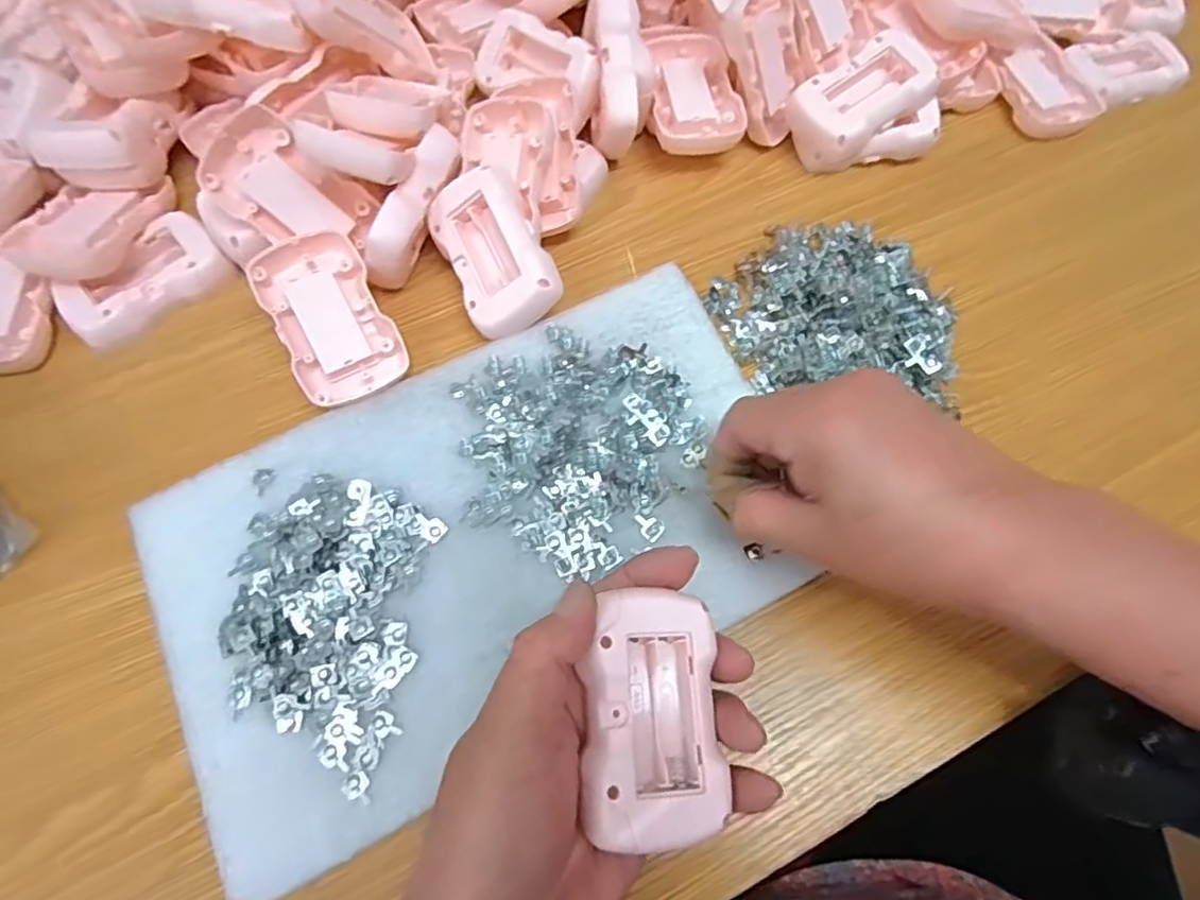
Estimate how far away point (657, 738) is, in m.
0.216
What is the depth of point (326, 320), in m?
0.325
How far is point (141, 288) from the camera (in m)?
0.344
